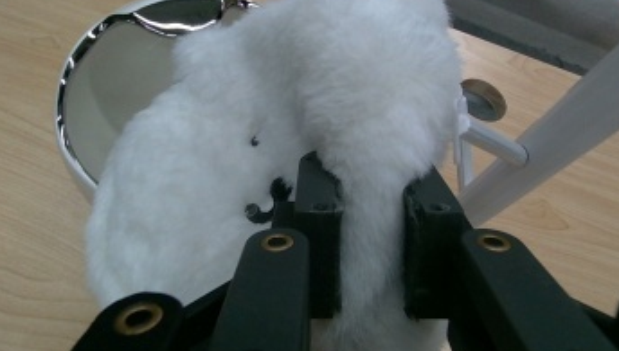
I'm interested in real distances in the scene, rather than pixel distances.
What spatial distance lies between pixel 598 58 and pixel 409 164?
1.807m

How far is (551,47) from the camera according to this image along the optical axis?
142.2 centimetres

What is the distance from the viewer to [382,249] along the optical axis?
0.085m

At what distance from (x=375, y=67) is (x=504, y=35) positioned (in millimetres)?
1582

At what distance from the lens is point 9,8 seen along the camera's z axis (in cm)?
31.6

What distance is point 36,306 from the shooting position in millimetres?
222

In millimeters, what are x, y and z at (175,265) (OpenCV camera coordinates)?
(-38, 26, 114)

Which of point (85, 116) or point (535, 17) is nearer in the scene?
point (85, 116)

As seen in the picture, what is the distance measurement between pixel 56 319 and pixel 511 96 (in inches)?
15.27

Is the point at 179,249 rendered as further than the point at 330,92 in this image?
Yes

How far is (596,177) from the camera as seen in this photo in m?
0.327

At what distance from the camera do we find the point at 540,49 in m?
1.403

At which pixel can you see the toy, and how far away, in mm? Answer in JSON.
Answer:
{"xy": [337, 116], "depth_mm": 93}

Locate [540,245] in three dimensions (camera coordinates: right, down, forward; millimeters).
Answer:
(174, 53, 286)

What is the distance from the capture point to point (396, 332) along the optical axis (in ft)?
0.281

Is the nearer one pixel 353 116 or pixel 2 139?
pixel 353 116

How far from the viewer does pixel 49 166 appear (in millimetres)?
260

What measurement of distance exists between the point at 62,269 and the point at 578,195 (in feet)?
1.237
